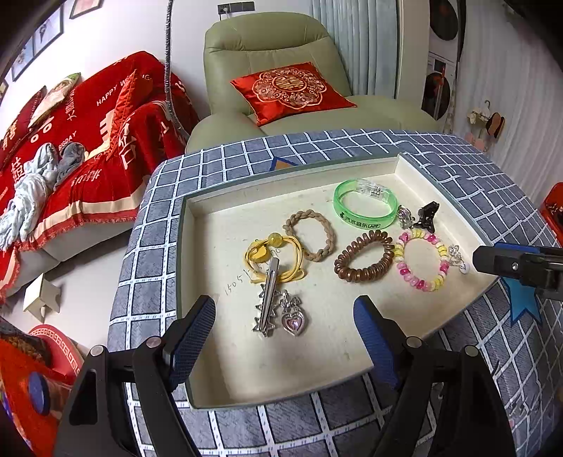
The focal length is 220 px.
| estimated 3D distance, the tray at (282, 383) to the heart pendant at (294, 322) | 5 cm |
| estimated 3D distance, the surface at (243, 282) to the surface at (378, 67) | 125 cm |
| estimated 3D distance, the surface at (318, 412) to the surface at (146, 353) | 12 cm |
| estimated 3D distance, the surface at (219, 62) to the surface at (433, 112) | 148 cm |
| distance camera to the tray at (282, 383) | 13 cm |
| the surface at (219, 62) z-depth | 77 cm |
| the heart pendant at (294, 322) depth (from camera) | 16 cm |
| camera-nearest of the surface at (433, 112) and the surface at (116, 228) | the surface at (116, 228) |
